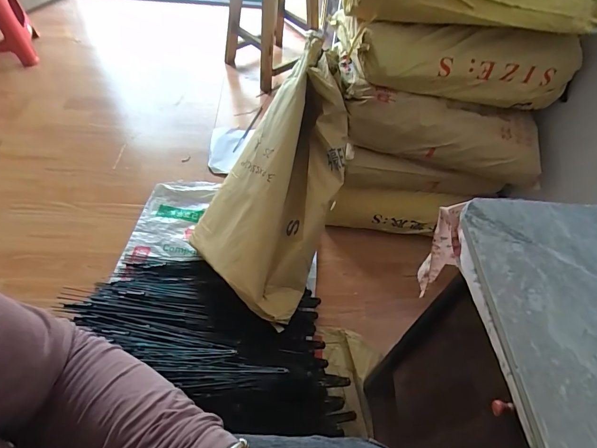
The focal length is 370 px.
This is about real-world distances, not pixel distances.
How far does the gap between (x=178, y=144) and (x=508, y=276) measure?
1571 millimetres

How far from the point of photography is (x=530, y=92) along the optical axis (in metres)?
1.07

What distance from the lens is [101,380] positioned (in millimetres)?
260

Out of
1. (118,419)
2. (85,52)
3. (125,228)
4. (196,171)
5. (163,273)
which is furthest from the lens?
(85,52)

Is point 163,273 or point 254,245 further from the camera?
point 163,273

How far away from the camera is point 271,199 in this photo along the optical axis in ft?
3.13

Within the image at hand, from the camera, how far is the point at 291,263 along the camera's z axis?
1.03 m

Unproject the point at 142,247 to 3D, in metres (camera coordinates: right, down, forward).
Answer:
(-0.530, 0.079, 1.267)

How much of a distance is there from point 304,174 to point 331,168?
92 millimetres

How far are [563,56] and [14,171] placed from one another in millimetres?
1923

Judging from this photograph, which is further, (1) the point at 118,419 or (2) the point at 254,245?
(2) the point at 254,245

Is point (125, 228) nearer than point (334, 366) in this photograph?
No

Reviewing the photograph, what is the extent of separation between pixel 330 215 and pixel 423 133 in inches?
16.39

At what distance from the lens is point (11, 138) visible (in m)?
1.60

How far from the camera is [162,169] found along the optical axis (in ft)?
5.01

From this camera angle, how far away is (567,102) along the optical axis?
3.863ft

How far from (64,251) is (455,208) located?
4.128 ft

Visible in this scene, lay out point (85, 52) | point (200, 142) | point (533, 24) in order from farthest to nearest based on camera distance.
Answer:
1. point (85, 52)
2. point (200, 142)
3. point (533, 24)

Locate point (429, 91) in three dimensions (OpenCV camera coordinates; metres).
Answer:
(0.359, -0.363, 1.018)

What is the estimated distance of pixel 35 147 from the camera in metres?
1.55

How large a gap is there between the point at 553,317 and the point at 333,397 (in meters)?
0.66

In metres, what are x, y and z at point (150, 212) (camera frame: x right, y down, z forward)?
(-0.538, -0.041, 1.350)

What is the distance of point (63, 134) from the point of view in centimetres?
157.6
